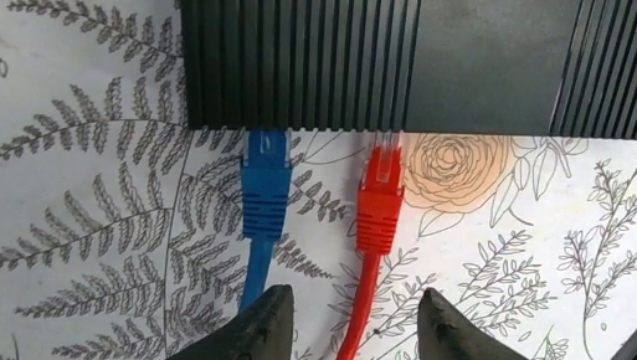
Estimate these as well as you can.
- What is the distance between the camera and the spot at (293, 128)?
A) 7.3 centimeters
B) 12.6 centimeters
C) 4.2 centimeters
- B
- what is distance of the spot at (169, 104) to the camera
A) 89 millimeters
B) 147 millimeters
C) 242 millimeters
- B
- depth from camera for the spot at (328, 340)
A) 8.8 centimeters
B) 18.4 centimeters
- B
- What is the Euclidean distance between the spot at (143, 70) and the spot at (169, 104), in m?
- 0.011 meters.
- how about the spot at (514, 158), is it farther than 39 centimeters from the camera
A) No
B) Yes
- A
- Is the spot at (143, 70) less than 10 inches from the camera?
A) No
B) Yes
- B
